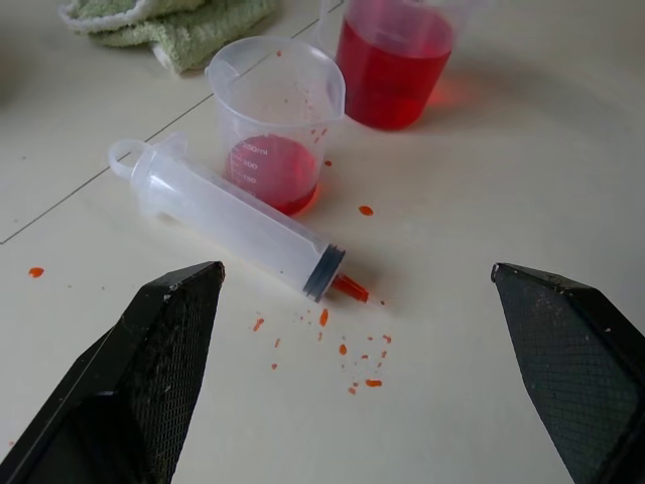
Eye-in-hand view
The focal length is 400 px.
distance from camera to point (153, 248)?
about 25.2 cm
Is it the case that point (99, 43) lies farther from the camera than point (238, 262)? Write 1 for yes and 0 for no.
1
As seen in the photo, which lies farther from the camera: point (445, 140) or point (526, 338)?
point (445, 140)
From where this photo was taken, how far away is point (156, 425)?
about 6.5 cm
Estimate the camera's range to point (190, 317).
about 8.1 cm
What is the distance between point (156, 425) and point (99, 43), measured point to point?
about 37.2 cm
